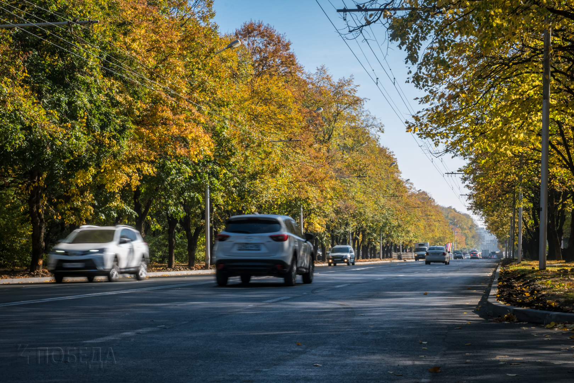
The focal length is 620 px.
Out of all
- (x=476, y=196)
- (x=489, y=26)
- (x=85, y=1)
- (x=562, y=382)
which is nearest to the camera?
(x=562, y=382)

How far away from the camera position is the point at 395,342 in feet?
23.9

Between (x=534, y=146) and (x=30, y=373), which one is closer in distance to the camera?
(x=30, y=373)

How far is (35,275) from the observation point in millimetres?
23047

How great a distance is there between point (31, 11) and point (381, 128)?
4903cm

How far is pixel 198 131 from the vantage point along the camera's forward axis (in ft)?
85.4

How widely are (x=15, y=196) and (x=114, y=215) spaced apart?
25.7ft

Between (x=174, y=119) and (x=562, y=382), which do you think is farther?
(x=174, y=119)

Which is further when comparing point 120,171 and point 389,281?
point 120,171

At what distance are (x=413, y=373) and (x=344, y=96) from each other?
5079cm

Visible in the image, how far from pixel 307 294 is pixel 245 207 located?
22.9 meters

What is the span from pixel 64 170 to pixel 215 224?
2204cm

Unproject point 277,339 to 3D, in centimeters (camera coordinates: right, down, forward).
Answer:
(-12, 177, 734)

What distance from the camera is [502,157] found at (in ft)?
84.0

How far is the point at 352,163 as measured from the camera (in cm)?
5784

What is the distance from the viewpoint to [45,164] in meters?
21.2

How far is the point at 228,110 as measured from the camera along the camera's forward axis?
31.8 m

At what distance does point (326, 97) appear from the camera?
5400cm

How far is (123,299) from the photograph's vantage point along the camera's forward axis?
12.2m

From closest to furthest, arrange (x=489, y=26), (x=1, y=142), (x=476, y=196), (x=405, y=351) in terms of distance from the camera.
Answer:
(x=405, y=351) < (x=489, y=26) < (x=1, y=142) < (x=476, y=196)

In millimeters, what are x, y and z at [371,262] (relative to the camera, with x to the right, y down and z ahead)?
(8821, 7484, 64562)

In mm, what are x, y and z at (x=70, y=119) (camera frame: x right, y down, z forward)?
(-7377, -2443, 20969)

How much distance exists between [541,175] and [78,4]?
16.4 m
